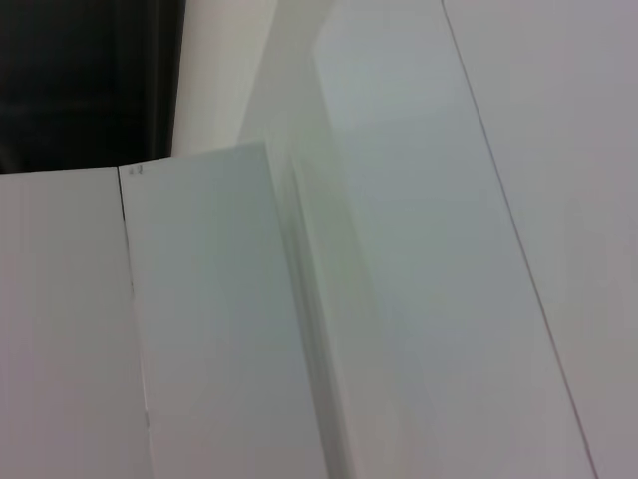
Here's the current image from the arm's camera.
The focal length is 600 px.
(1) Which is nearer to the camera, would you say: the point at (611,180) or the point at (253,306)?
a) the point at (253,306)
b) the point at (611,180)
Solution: b
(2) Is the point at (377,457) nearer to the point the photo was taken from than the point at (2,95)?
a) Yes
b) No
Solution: a
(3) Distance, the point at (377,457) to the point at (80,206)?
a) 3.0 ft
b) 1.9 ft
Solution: a
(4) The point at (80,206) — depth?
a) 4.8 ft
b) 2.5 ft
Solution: a
